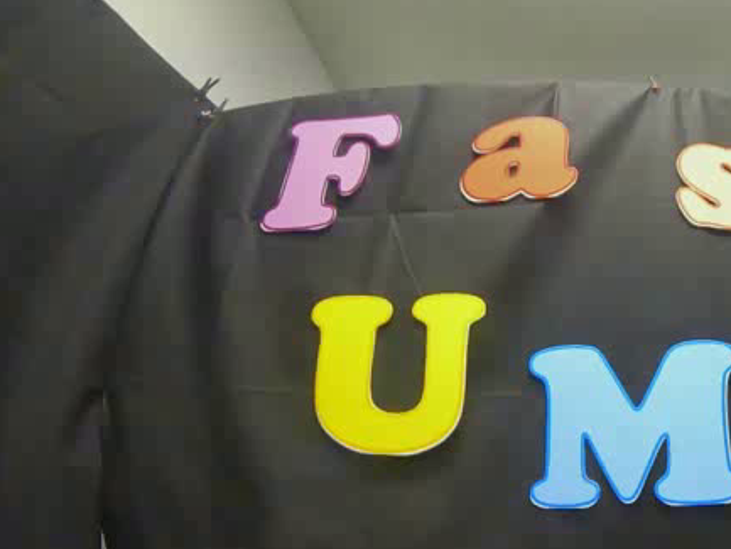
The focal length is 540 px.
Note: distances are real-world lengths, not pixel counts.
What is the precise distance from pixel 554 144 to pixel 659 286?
0.40 metres

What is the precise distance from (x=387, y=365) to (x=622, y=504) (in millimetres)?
456

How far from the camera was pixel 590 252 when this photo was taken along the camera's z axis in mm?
882

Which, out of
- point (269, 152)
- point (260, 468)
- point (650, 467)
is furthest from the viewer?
point (269, 152)

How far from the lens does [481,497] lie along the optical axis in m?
0.76

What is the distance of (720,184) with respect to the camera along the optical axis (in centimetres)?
87.7

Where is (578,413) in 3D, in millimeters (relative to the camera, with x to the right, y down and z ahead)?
(320, 244, 758)

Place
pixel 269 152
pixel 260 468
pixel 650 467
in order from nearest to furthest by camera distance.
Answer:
pixel 650 467
pixel 260 468
pixel 269 152

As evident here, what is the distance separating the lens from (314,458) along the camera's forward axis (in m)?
0.87

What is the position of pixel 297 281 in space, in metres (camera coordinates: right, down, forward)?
(-0.131, 0.010, 1.033)

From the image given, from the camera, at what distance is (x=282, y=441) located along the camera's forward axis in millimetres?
905

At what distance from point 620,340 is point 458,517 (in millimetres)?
420

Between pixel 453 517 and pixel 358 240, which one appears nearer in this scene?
pixel 453 517

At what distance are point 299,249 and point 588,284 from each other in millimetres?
554

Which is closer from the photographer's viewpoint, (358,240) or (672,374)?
(672,374)

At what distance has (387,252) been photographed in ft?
3.29

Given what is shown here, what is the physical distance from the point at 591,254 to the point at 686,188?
25.7 centimetres

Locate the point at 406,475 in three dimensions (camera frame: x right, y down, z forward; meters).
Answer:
(0.046, 0.354, 0.813)

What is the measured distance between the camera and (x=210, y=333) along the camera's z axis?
1.05 metres

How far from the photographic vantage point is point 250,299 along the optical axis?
41.29 inches

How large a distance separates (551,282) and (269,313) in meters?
0.52

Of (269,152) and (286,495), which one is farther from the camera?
(269,152)

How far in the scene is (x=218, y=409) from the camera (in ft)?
3.18
